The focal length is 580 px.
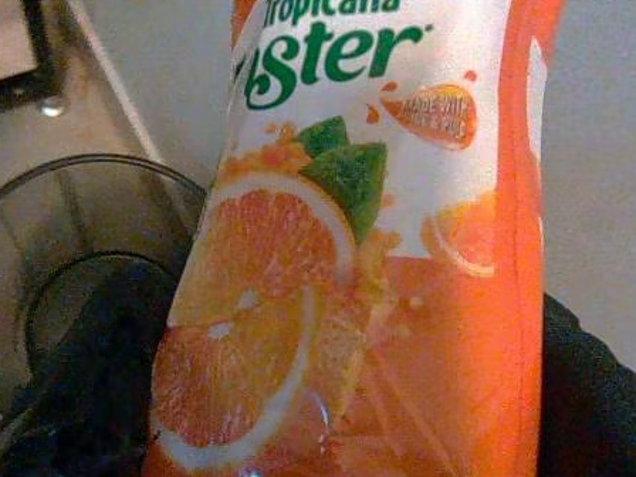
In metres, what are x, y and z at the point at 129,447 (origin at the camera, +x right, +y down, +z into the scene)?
(-0.022, 0.024, 0.064)

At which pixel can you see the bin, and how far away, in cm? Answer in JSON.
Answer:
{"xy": [56, 273], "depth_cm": 62.2}

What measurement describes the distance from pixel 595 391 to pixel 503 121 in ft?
0.109

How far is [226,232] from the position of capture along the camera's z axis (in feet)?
0.232

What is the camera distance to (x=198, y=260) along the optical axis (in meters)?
0.072

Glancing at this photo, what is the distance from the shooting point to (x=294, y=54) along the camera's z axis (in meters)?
0.077

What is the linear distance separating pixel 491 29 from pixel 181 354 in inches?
2.22

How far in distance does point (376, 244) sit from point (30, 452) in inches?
1.66

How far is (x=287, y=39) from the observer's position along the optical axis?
0.079m

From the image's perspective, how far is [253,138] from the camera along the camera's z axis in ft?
0.243

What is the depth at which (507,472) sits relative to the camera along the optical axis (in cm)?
6.2

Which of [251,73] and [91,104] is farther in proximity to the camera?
[91,104]

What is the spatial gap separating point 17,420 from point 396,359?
0.134 feet

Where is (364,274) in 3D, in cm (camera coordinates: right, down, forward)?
(0.5, 0.4, 6.5)

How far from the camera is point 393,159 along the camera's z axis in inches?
2.73

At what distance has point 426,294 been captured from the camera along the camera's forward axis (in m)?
0.064
